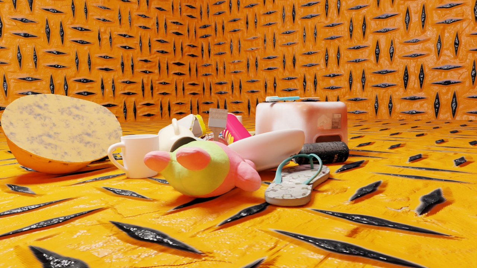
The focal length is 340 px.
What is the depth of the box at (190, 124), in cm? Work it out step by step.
Opposite edges: (178, 124), (205, 124)
True span ≈ 7.9 cm
Span in the image = 205 − 178 = 27 px
Depth = focal length × true span ÷ span in the image = 340 × 7.9 ÷ 27 = 99.5 cm
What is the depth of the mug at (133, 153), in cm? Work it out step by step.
Opposite edges: (107, 149), (159, 149)
True span ≈ 11.2 cm
Span in the image = 159 − 107 = 52 px
Depth = focal length × true span ÷ span in the image = 340 × 11.2 ÷ 52 = 73.2 cm
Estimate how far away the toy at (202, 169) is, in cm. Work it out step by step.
Opposite edges: (144, 157), (260, 184)
True span ≈ 20.8 cm
Span in the image = √((260 − 144)² + (184 − 157)²) = 119 px
Depth = focal length × true span ÷ span in the image = 340 × 20.8 ÷ 119 = 59.4 cm
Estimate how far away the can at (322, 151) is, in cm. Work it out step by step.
Opposite edges: (294, 158), (348, 155)
True span ≈ 13.3 cm
Span in the image = √((348 − 294)² + (158 − 155)²) = 54 px
Depth = focal length × true span ÷ span in the image = 340 × 13.3 ÷ 54 = 83.7 cm
